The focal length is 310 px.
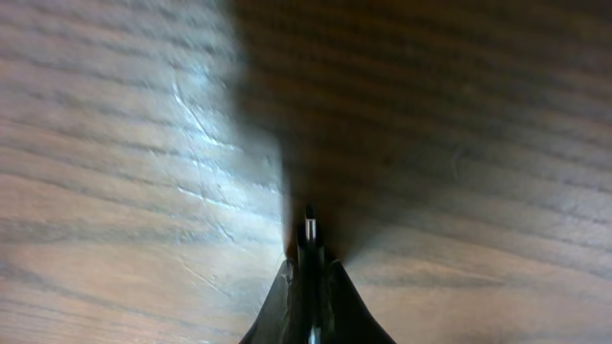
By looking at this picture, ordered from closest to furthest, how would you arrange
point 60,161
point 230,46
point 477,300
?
point 230,46, point 60,161, point 477,300

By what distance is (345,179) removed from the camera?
73 mm

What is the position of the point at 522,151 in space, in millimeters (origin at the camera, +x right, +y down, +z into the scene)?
(46, -4, 64)

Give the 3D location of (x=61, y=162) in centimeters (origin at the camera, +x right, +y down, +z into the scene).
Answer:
(-5.9, -0.2, 7.6)

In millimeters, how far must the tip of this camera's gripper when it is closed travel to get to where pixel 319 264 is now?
13

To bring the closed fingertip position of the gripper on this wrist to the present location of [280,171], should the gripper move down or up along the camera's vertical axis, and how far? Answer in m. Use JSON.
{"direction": "up", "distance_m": 0.035}

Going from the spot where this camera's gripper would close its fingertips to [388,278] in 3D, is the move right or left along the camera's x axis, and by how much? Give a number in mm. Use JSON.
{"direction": "right", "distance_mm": 28}

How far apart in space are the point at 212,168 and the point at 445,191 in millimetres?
55

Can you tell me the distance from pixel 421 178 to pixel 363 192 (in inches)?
0.53

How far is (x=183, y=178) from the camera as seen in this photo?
0.249 ft

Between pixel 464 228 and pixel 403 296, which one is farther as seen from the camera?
pixel 403 296

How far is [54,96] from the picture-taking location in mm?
63

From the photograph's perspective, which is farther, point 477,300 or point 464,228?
point 477,300

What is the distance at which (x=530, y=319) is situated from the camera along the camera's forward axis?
0.361 feet

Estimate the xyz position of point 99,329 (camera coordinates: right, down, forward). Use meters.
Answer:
(-0.095, 0.074, 0.143)

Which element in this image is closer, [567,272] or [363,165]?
[363,165]

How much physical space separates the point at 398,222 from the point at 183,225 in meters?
0.060

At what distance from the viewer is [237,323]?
0.421 ft

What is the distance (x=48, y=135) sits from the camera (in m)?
0.070

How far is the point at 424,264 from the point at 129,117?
8.7 centimetres

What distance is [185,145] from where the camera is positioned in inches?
2.74

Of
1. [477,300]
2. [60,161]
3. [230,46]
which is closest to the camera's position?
[230,46]

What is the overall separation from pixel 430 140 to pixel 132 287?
4.49 inches

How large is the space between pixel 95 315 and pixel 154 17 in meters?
0.138

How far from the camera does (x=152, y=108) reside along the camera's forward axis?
64mm

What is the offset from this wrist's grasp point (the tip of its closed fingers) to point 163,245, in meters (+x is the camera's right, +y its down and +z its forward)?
(-0.043, -0.012, 0.000)

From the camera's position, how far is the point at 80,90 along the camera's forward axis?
0.203 feet
